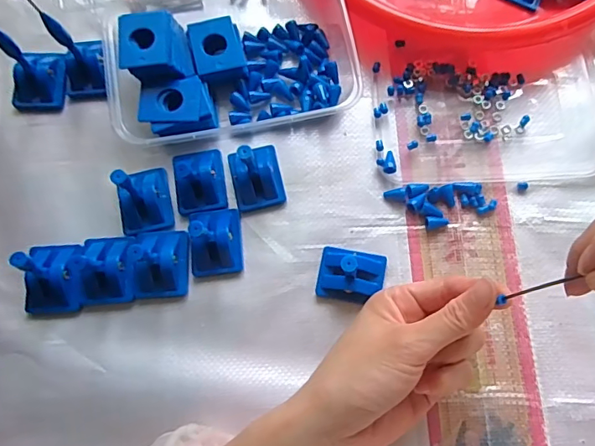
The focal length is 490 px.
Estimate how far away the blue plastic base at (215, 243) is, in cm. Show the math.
Edges: (215, 210), (215, 276)
True span ≈ 4.5 cm
Apparent span = 276 - 210 = 66 px
Distance = focal length * true span / apparent span = 490 * 4.5 / 66 = 33.4 cm
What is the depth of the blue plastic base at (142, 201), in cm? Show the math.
Edges: (121, 169), (132, 235)
True span ≈ 4.4 cm
Apparent span = sqrt((132 - 121)^2 + (235 - 169)^2) = 67 px
Distance = focal length * true span / apparent span = 490 * 4.4 / 67 = 32.2 cm
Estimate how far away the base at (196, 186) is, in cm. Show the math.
Edges: (194, 152), (204, 211)
True span ≈ 4.1 cm
Apparent span = sqrt((204 - 194)^2 + (211 - 152)^2) = 60 px
Distance = focal length * true span / apparent span = 490 * 4.1 / 60 = 33.5 cm
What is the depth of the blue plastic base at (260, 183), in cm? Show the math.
Edges: (247, 145), (261, 209)
True span ≈ 4.4 cm
Apparent span = sqrt((261 - 247)^2 + (209 - 145)^2) = 66 px
Distance = focal length * true span / apparent span = 490 * 4.4 / 66 = 32.7 cm
